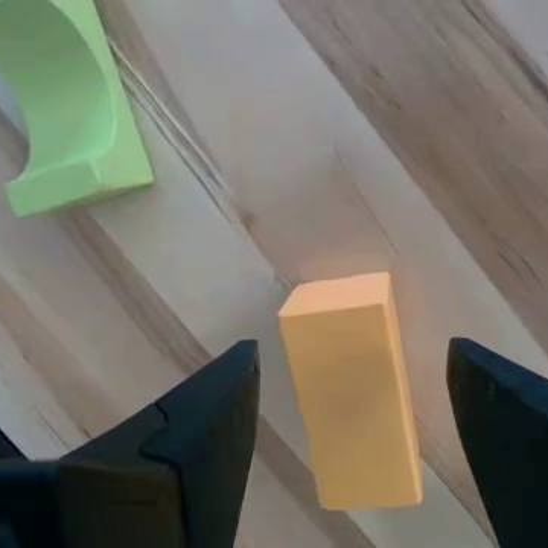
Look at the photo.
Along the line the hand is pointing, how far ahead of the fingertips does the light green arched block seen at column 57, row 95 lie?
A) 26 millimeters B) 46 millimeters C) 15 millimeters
B)
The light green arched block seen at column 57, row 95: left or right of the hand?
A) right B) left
B)
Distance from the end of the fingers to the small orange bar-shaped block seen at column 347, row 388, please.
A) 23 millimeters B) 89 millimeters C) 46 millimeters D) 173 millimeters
A)
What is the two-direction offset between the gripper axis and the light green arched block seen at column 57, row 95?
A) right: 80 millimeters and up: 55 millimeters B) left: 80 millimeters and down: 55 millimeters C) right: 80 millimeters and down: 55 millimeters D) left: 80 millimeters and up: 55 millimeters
D)
